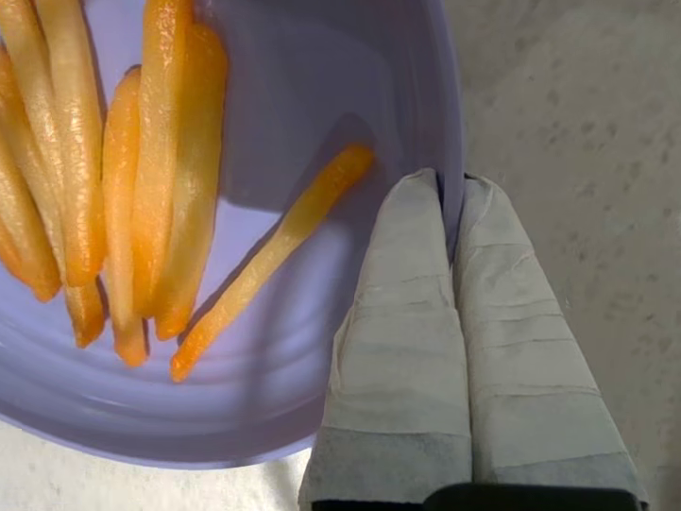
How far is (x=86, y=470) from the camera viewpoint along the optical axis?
0.819 ft

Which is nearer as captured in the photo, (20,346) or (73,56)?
(73,56)

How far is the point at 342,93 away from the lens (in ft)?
0.47

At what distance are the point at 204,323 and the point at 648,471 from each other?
0.14 meters

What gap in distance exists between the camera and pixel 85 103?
15.7 centimetres

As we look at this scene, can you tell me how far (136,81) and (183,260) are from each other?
0.158 ft

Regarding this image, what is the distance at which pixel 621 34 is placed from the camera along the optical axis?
12.4cm

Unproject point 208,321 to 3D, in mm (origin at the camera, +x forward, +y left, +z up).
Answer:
(182, 38, -19)

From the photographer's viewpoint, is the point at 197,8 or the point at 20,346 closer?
the point at 197,8

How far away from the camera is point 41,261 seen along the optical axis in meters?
0.18

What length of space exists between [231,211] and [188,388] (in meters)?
0.07

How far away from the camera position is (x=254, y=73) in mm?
148

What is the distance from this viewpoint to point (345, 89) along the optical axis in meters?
0.14

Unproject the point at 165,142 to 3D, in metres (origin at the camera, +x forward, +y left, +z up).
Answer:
(0.152, 0.043, 0.028)

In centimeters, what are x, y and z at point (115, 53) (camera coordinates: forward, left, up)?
(15.3, 5.6, 5.1)

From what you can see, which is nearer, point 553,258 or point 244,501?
point 553,258

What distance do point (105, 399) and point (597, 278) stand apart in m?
0.16

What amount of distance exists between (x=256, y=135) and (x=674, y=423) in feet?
0.48

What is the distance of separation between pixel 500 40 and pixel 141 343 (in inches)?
5.37

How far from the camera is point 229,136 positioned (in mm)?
158

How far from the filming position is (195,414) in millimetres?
202
